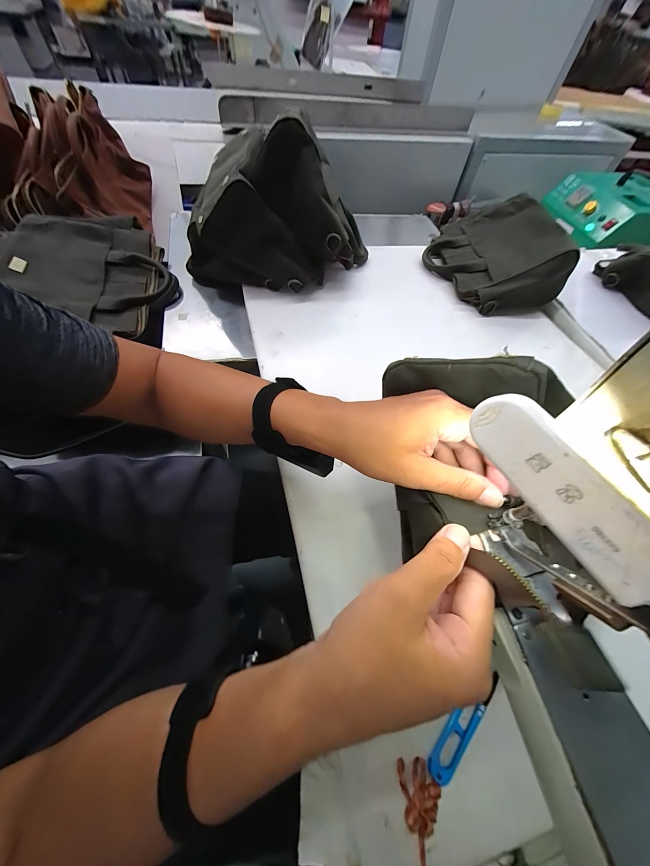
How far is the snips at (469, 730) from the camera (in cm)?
25.3
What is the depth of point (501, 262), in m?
0.54
